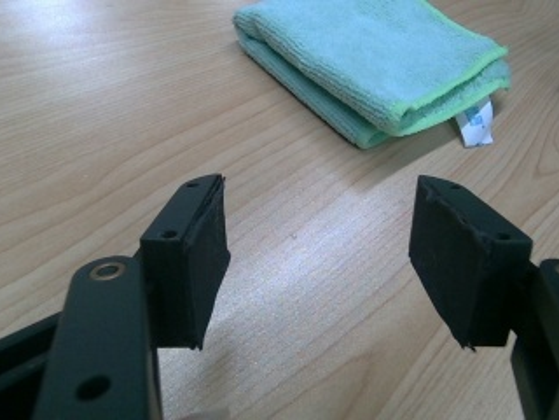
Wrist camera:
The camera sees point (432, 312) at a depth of 6 inches.
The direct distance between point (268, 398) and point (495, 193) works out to 6 inches.
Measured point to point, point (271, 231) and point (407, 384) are 3 inches apart.
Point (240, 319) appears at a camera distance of 5 inches.
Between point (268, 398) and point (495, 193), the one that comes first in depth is point (268, 398).
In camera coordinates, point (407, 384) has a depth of 5 inches.
